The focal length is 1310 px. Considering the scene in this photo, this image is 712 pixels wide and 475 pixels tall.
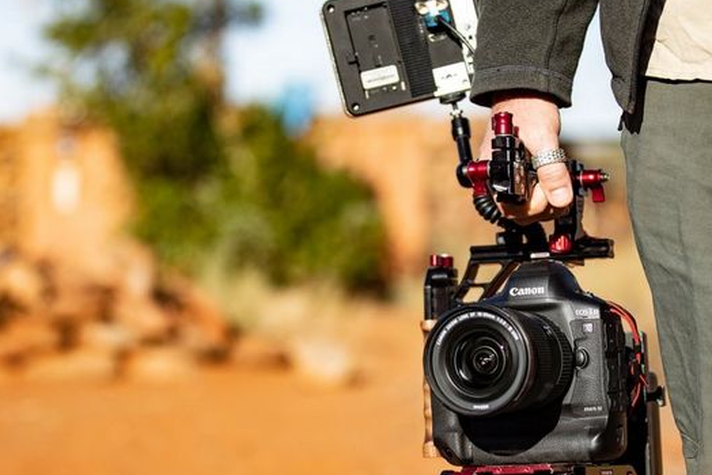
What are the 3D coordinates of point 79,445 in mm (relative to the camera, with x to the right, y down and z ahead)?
(-1297, 978, 6198)

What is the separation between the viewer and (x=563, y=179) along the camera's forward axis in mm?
2024

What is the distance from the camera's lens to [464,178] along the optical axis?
2125 millimetres

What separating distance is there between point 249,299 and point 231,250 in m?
1.51

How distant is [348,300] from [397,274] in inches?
40.7

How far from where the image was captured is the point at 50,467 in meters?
5.78

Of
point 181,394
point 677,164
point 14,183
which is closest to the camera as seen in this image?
point 677,164

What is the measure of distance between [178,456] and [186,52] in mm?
8120

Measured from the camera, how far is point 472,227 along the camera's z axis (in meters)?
13.9

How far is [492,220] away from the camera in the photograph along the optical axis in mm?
2165

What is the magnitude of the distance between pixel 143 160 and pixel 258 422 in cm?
619

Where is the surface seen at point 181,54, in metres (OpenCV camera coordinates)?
(-1.78, -1.86, 13.42)

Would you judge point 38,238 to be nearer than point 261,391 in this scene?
No

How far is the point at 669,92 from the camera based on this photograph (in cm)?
190

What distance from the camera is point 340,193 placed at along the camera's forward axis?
1252cm

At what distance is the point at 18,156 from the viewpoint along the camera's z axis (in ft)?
52.4

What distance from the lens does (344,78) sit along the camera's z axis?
2542 millimetres

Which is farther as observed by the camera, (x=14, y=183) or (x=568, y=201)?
(x=14, y=183)

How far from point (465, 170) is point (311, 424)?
4.92 meters

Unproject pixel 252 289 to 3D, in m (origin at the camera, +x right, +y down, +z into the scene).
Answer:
(-0.81, 0.41, 10.30)

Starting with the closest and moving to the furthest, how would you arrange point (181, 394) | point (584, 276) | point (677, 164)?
point (677, 164)
point (181, 394)
point (584, 276)

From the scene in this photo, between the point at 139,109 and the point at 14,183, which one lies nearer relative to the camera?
the point at 139,109

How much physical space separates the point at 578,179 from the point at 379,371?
6.93 metres
